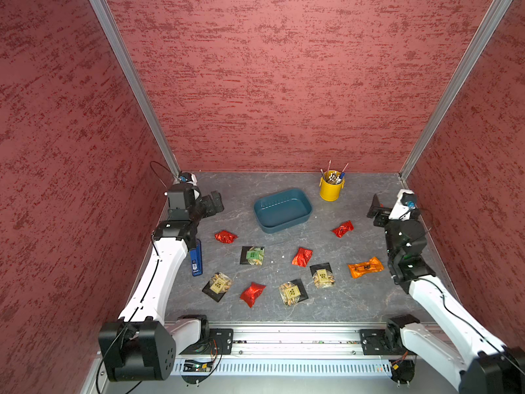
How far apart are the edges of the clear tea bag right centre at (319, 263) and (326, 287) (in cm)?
8.7
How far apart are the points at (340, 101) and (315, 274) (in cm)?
69.2
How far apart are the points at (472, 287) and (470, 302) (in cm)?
5.3
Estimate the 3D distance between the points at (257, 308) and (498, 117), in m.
0.985
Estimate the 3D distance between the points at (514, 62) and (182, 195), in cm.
100.3
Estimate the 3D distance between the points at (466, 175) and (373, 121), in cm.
40.2
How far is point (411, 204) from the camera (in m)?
0.620
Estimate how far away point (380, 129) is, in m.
1.066
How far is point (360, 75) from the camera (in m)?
0.885
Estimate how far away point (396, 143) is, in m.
1.141
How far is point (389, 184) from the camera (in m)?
1.195
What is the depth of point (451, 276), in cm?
94.0
